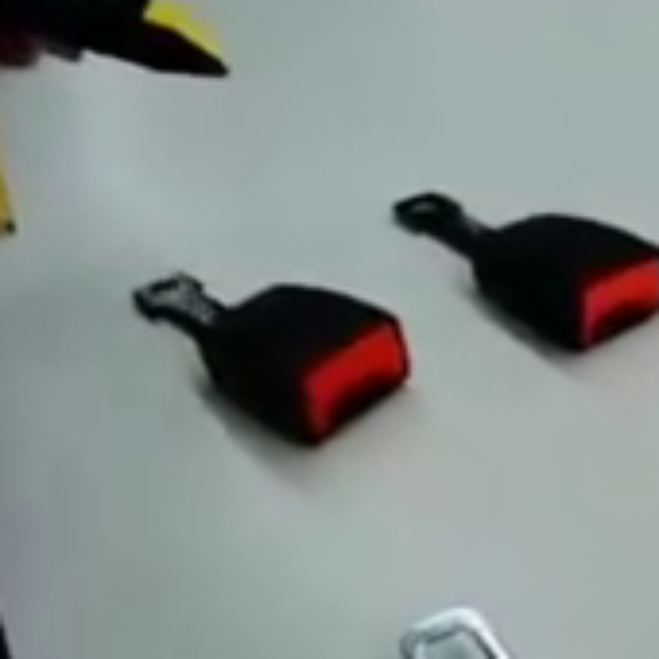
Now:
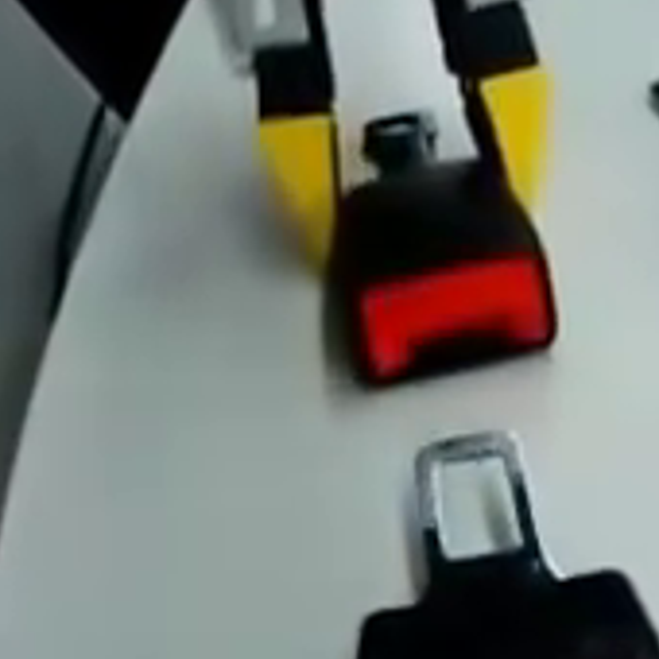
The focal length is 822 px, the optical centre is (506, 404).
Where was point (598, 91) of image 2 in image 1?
[349, 221]
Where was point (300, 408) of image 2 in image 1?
[214, 494]
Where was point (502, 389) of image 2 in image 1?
[359, 448]
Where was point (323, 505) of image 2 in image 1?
[264, 553]
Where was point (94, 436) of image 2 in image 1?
[48, 552]
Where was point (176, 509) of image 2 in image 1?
[148, 586]
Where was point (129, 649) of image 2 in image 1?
out of view
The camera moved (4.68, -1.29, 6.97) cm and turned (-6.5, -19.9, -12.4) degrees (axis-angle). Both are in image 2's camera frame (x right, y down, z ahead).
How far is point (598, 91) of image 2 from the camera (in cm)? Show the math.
Same point in image 1: (349, 221)
Lens distortion: too large to triangulate
Estimated depth ≈ 32.1 cm
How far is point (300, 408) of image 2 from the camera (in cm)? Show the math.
Same point in image 1: (214, 494)
Lens distortion: too large to triangulate
Estimated depth ≈ 19.8 cm
